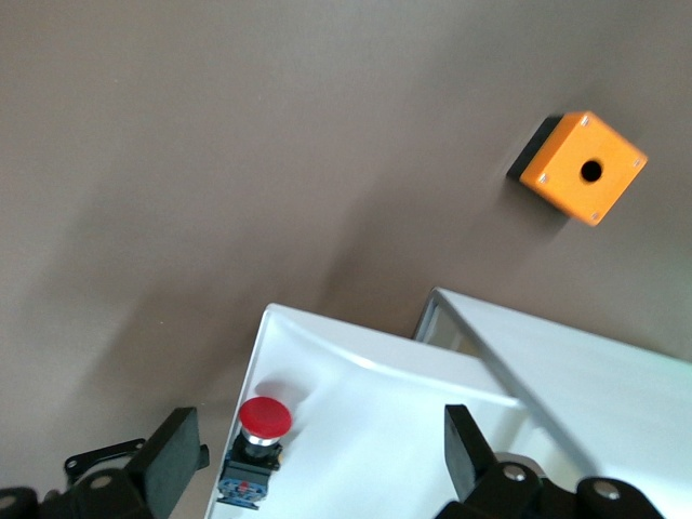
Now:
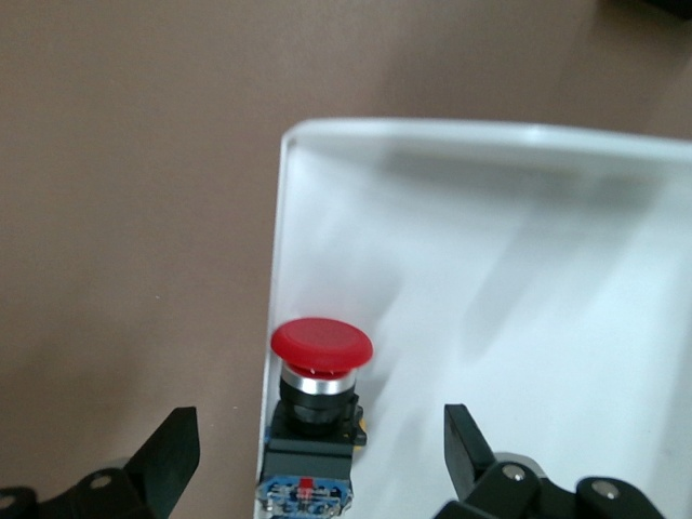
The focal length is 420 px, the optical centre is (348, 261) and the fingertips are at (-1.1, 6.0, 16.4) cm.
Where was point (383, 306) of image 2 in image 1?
[303, 396]
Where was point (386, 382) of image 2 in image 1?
[298, 434]
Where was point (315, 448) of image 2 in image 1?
[252, 468]
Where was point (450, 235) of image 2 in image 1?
[347, 366]
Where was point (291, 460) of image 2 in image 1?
[238, 472]
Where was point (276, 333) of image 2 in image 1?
[242, 407]
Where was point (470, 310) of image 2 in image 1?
[352, 404]
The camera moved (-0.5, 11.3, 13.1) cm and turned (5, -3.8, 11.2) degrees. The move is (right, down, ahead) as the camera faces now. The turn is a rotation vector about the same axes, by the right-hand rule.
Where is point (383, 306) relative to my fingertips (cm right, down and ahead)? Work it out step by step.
In image 1: (303, 396)
Lens distortion: small
With the camera's turn undone = (303, 396) rotated by (-5, 3.8, -11.2) degrees = (361, 441)
Shift in y = 441 - 306 = 135 px
Pixels from centre = 441 - 261 = 180 px
Depth = (focal length * move down - pixels from centre * move ahead) / shift = (420 * 11.3 - 180 * 13.1) / 135 = (4746 - 2358) / 135 = 2388 / 135 = 17.7 cm
Right of the camera = (x - centre x) * depth / focal length = (383 - 348) * 17.7 / 420 = 1.5 cm
Down from the camera = (y - centre y) * depth / focal length = (306 - 261) * 17.7 / 420 = 1.9 cm
From the fingertips = (right, down, depth) - fingertips = (1.5, 1.9, 17.7) - (-1.1, 6.0, 16.4) = (2.6, -4.1, 1.3) cm
Would the fingertips close on that exact spot? no
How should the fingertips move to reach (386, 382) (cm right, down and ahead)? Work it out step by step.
In image 1: (298, 434)
Lens distortion: small
With the camera's turn undone = (298, 434) rotated by (-5, 3.8, -11.2) degrees = (364, 482)
Shift in y = 482 - 382 = 100 px
Pixels from centre = 482 - 261 = 221 px
Depth = (focal length * move down - pixels from centre * move ahead) / shift = (420 * 11.3 - 221 * 13.1) / 100 = (4746 - 2895.1) / 100 = 1850.9 / 100 = 18.5 cm
Right of the camera = (x - centre x) * depth / focal length = (386 - 348) * 18.5 / 420 = 1.7 cm
Down from the camera = (y - centre y) * depth / focal length = (382 - 261) * 18.5 / 420 = 5.3 cm
From the fingertips = (right, down, depth) - fingertips = (1.7, 5.3, 18.5) - (-1.1, 6.0, 16.4) = (2.8, -0.7, 2.1) cm
Would the fingertips close on that exact spot? no
